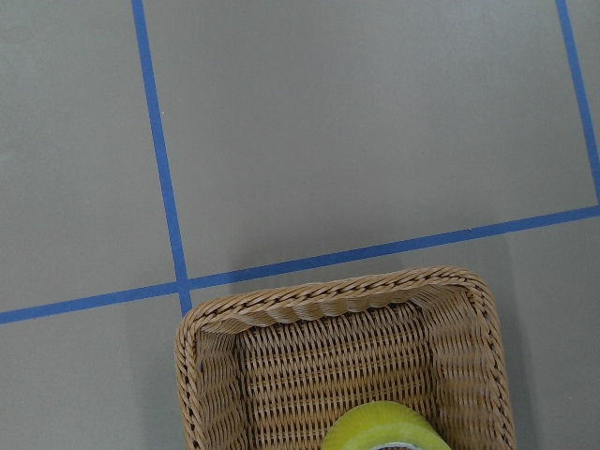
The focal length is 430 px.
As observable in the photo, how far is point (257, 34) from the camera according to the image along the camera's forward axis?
0.409m

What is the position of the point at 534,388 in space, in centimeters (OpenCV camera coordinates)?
(21.7, 15.0, 40.2)

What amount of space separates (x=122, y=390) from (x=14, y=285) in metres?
0.135

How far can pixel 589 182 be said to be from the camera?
0.415 meters

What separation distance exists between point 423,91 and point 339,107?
81 mm

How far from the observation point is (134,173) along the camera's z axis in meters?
0.398

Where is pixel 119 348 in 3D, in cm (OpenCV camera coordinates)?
(-16.2, 10.9, 39.0)

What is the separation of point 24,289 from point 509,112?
477 mm

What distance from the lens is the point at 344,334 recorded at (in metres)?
0.383

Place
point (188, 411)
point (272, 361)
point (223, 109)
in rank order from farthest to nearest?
point (223, 109) > point (272, 361) > point (188, 411)

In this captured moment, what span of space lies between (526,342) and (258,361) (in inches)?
9.77

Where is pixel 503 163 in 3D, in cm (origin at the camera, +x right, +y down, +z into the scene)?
(19.3, -6.0, 41.2)

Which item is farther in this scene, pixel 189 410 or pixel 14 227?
pixel 14 227

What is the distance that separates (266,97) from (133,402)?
0.989 feet

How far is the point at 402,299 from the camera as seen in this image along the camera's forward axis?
374 millimetres

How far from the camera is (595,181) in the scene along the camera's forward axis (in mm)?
415

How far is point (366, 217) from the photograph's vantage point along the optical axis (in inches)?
15.91

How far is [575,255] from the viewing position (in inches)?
16.15

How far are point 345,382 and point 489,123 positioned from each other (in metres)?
0.275

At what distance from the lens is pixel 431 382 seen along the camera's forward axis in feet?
1.272

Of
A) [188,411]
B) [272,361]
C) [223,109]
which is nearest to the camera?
[188,411]

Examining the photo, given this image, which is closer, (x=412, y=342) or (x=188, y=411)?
(x=188, y=411)

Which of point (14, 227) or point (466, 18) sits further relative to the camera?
point (466, 18)
